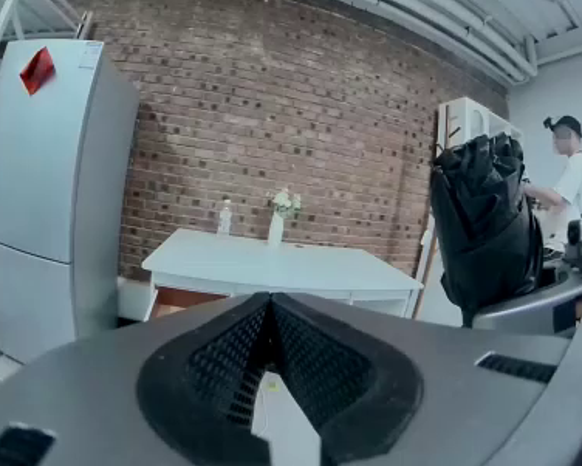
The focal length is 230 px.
Operator: Camera-to-spot at [420, 325] range?
Robot: roughly 0.3 feet
Operator: distance camera the rough brick wall at [296, 116]
Robot: roughly 4.4 feet
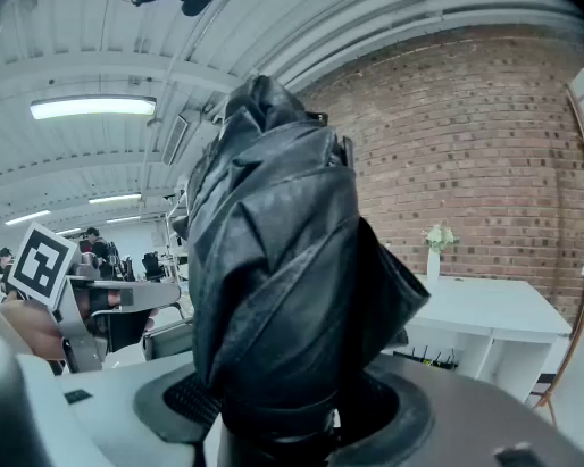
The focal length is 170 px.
Operator: Camera-to-umbrella at [284, 248] range?
Robot: roughly 0.2 feet
Operator: distance camera the spot at [394, 216]
Robot: roughly 3.7 feet
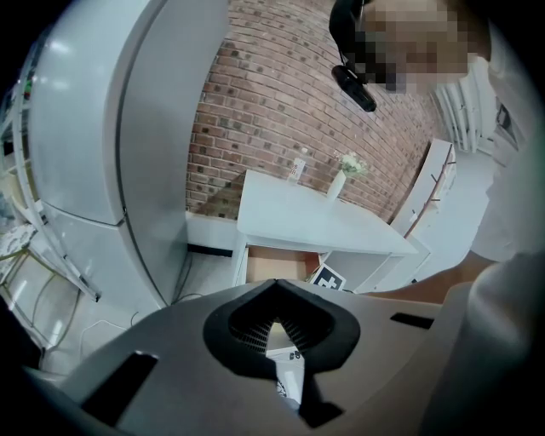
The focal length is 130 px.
Operator: Camera-to-white counter at [315, 226] range?
Robot: roughly 1.4 feet
Operator: distance camera the vase at [338, 184]
Robot: roughly 2.5 feet
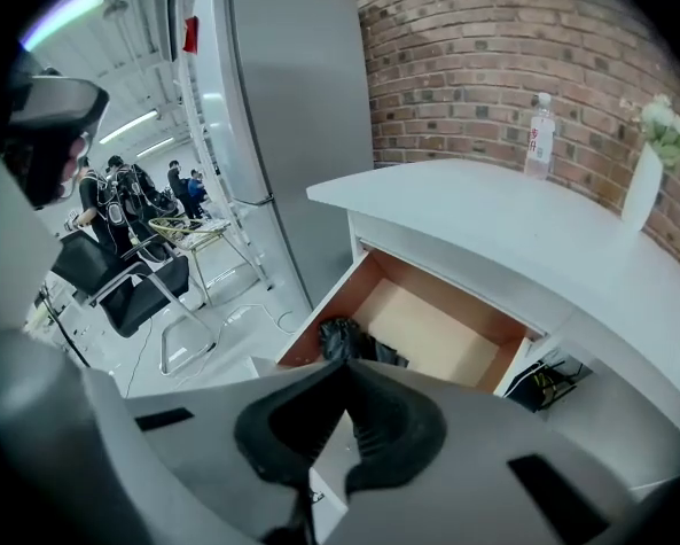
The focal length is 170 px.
Operator: Camera-to-black folded umbrella at [344, 341] range?
Robot: roughly 0.9 feet
Operator: distance camera the wooden drawer at [435, 318]
Robot: roughly 0.9 feet
